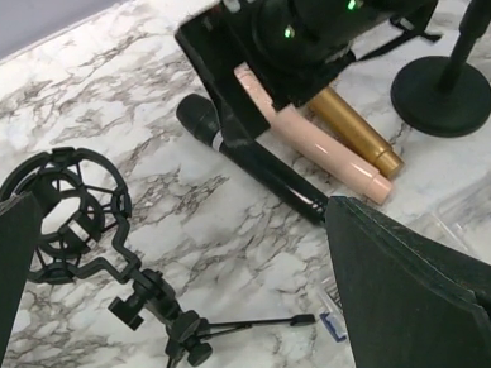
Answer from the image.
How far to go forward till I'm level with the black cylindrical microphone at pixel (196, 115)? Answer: Roughly 0.297 meters.
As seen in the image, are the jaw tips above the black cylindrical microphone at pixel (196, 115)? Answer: No.
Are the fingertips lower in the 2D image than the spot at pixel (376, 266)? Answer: No.
